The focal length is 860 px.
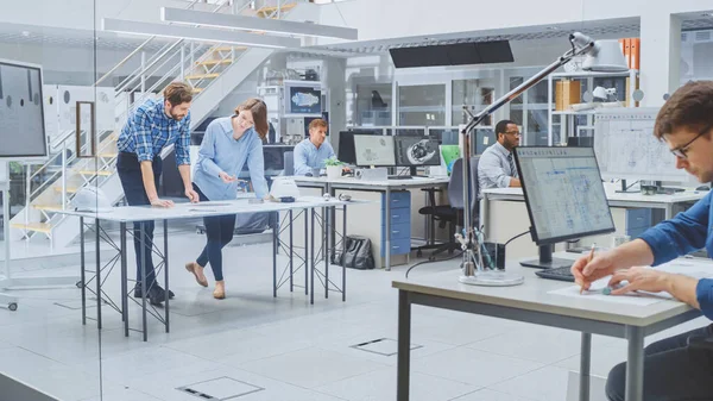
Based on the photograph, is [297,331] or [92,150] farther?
[297,331]

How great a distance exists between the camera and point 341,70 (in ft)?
48.5

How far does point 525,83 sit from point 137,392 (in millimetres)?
2328

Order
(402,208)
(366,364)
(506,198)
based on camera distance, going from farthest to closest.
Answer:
(402,208) → (506,198) → (366,364)

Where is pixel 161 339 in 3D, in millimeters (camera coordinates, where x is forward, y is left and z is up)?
(5016, 1145, -815)

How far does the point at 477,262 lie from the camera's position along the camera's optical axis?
264 centimetres

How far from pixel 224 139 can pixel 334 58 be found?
8524mm

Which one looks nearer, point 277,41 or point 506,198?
point 506,198

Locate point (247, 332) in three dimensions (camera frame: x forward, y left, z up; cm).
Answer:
(521, 66, -80)

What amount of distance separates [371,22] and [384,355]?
819 centimetres

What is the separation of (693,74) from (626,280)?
31.1ft

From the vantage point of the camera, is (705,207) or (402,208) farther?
(402,208)

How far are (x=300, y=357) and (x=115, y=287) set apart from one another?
3.46ft

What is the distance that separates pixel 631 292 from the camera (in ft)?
7.61

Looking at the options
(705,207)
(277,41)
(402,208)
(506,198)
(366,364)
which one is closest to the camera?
(705,207)

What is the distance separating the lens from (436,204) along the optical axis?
8.94m

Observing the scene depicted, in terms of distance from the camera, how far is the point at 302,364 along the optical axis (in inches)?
176

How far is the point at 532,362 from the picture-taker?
446cm

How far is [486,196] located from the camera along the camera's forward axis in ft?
21.4

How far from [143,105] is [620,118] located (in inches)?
126

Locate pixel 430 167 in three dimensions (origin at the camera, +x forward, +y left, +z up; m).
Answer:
(9.02, -0.78, 0.35)

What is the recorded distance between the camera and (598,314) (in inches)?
83.0

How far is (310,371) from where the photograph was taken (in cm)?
433
